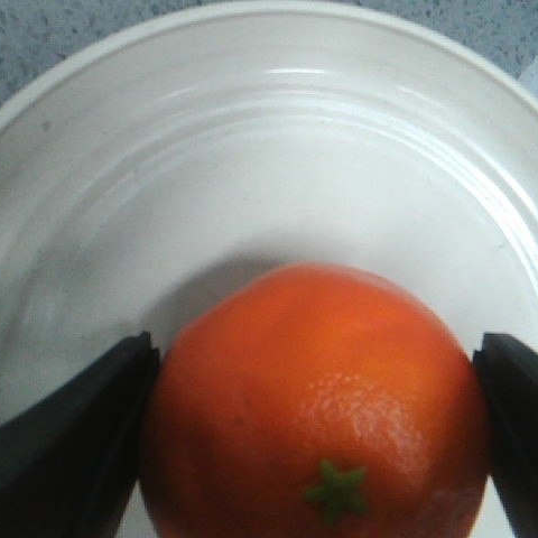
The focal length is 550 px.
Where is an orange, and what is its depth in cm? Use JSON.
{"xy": [316, 409], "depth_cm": 8.7}
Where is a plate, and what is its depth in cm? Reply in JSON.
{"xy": [221, 142], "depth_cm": 15.1}
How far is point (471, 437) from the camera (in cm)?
9.6
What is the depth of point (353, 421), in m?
0.086
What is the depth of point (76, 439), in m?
0.078
